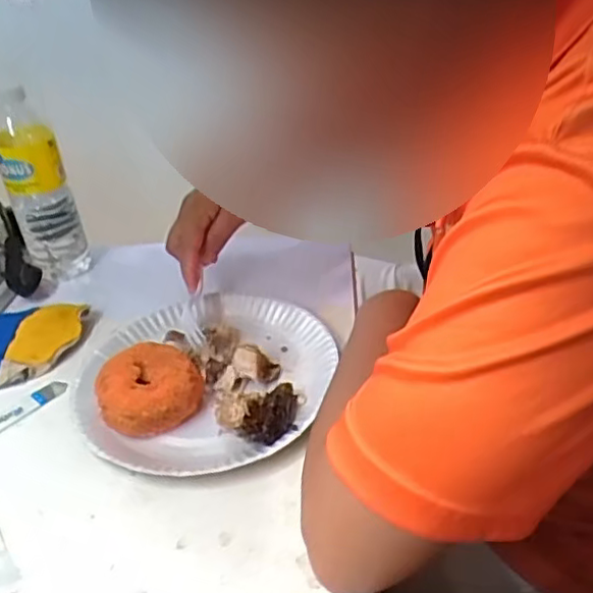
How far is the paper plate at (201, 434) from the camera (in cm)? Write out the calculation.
Endpoints: (73, 409), (338, 357)
Real size ≈ 22.6 cm
Size in the image = √((338 - 73)² + (409 - 357)²) = 270 px
Focal length ≈ 660 px
Distance = focal length · real size / size in the image = 660 · 22.6 / 270 = 55.2 cm
